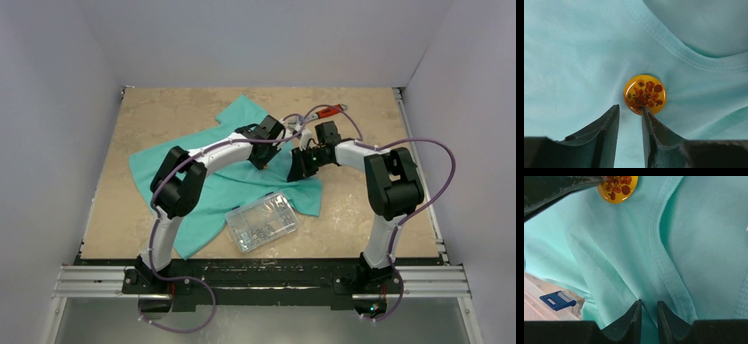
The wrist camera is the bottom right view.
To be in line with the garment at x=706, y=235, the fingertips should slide 4.0 cm to the right.
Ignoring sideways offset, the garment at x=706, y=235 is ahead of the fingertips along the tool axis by 1.9 cm.
